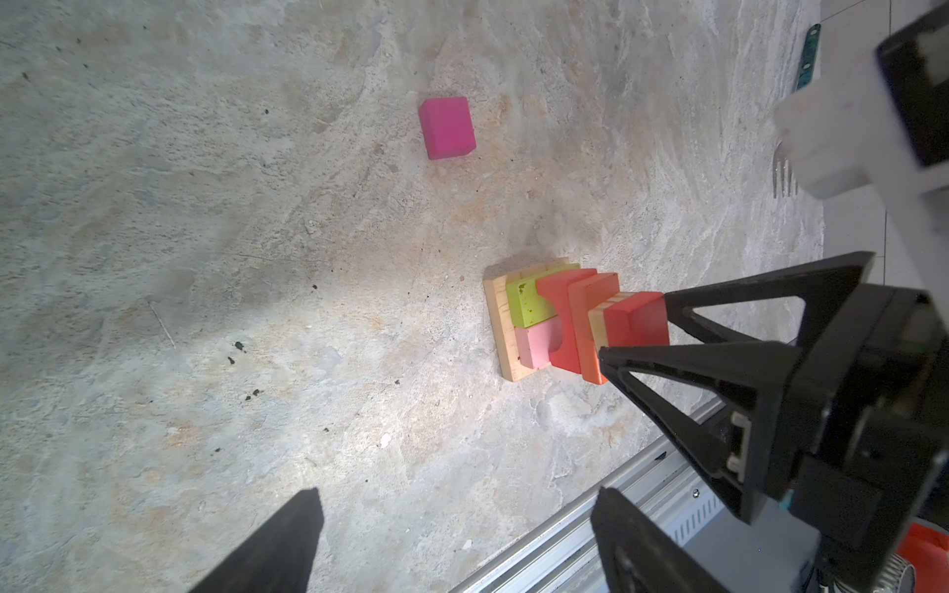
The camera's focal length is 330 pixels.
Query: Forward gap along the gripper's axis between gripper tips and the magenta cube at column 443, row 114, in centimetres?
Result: roughly 18.0 cm
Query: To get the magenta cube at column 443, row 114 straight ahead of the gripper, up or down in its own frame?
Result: up
